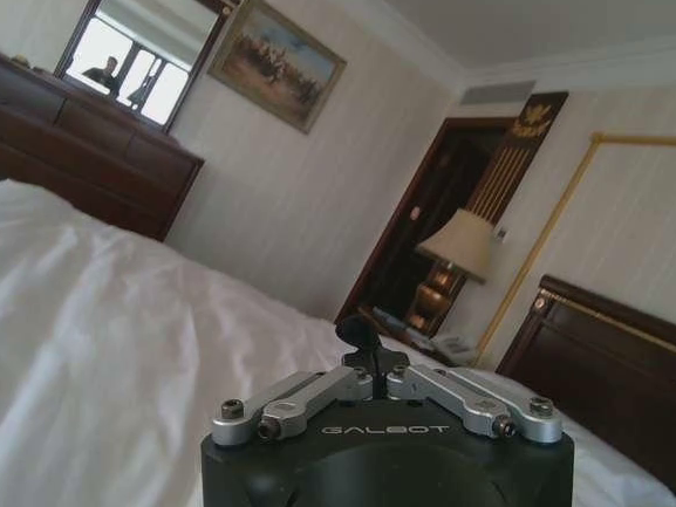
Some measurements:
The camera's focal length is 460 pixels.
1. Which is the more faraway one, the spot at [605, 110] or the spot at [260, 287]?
The spot at [260, 287]
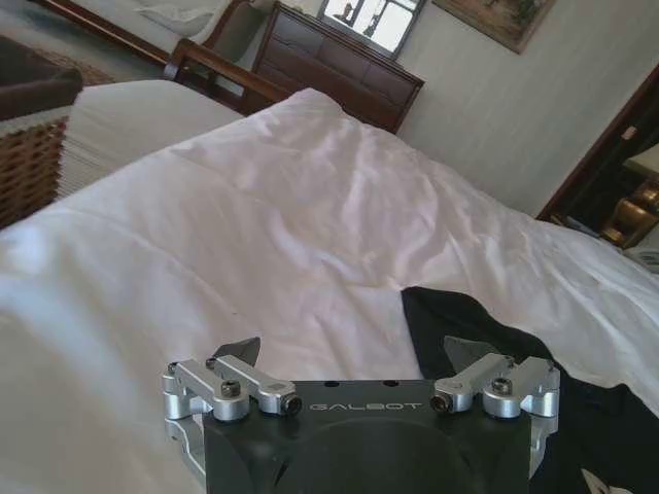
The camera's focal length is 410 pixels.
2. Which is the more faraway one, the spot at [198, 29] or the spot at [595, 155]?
The spot at [595, 155]
